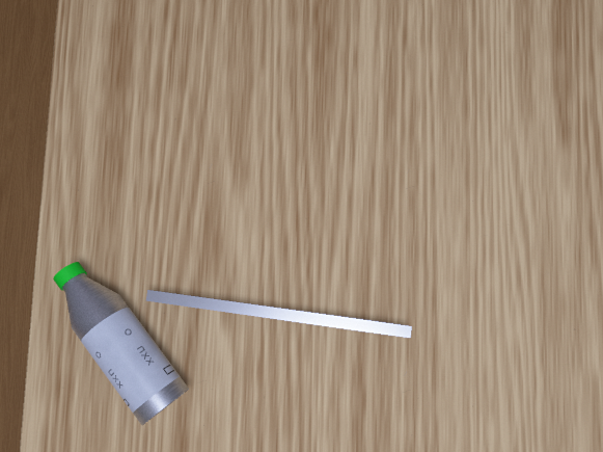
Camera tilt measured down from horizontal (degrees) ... 81 deg
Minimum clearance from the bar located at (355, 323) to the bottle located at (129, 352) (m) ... 0.017 metres
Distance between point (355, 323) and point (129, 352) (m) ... 0.220 metres
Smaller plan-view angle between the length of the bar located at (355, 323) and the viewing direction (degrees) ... 85 deg
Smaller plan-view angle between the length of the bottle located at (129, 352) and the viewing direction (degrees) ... 41 deg
